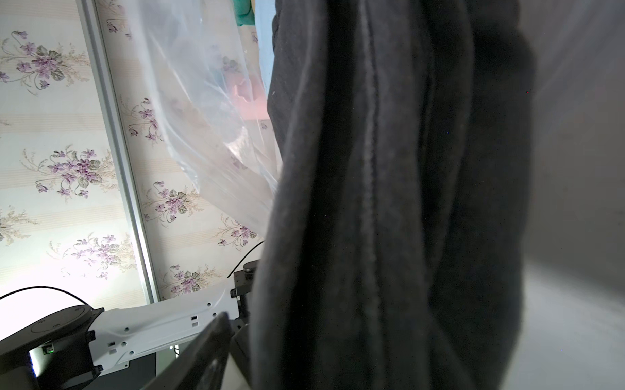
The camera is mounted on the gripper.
Prompt: Depth to the surface at <114, 112>, please.
Response: 553 mm

Prompt: Judging by depth only, is the surface at <157, 176> nearer to the viewer than the surface at <242, 226>? Return a boolean.
Response: true

Prompt: The surface at <242, 226> and the surface at <74, 269>: distance?
Response: 426 mm

Prompt: What is the depth value of the surface at <222, 342>?
Response: 90 mm

Prompt: What's the as-the-crow-flies distance from the surface at <222, 342> to the surface at <157, 176>?
Response: 677 mm

